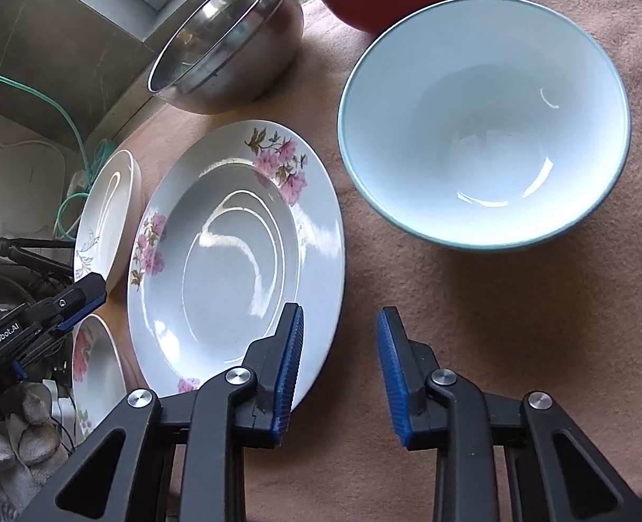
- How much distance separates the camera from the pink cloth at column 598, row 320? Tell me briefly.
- 3.9 inches or so.
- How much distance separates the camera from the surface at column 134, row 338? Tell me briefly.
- 8.9 inches or so.
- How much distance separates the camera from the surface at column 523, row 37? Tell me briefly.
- 3.6 inches or so.
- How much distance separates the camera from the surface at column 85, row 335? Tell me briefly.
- 11.4 inches or so.
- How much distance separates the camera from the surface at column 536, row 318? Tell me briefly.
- 4.6 inches or so.
